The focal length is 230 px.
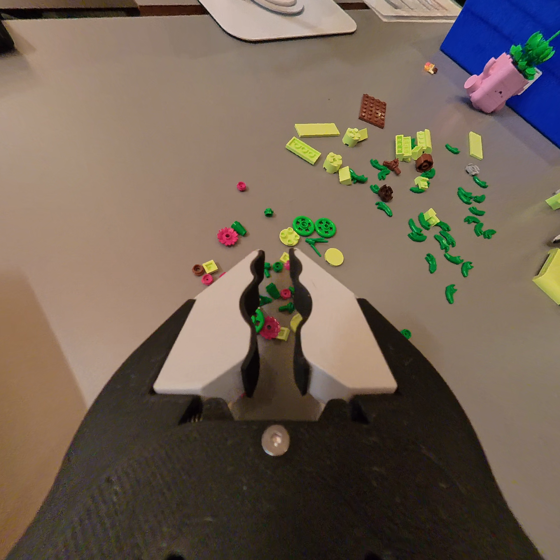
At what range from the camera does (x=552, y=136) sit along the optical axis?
1.192 ft

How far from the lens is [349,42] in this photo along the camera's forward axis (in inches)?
13.49

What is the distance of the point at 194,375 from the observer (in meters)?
0.067

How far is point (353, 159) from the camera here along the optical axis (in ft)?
0.812

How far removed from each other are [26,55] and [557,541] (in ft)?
1.750

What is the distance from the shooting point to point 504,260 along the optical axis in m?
0.241

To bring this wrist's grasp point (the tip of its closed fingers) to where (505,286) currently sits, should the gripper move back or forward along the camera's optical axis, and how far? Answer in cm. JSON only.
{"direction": "forward", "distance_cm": 7.4}

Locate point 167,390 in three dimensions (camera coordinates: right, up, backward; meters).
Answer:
(-0.031, -0.030, -0.064)

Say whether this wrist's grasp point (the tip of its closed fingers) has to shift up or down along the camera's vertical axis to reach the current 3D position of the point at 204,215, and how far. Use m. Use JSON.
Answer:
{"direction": "up", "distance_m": 0.036}

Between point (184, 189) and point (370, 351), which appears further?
point (184, 189)

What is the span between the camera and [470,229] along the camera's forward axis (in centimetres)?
24.7

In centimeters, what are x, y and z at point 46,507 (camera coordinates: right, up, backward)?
(-4.4, -4.3, -4.4)

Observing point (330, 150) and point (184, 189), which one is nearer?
point (184, 189)

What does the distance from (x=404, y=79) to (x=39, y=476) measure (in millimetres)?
531

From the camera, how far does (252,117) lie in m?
0.236

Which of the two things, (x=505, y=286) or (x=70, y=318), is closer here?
(x=70, y=318)

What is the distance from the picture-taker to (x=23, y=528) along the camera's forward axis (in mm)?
102

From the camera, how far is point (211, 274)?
6.50 inches

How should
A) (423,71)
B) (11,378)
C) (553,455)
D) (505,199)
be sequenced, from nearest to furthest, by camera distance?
(11,378) < (553,455) < (505,199) < (423,71)

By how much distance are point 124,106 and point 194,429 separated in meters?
0.265

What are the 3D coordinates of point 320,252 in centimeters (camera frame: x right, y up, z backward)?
(3.3, 2.3, -19.4)

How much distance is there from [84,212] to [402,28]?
572mm

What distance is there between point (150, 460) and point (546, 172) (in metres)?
0.523

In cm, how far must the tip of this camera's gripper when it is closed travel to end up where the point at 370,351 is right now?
9.1

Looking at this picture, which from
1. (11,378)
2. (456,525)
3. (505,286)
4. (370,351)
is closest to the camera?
(456,525)

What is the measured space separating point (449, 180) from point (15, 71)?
42.2 cm

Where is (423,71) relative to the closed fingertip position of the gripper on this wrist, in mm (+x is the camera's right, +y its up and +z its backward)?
(222, 306, -209)
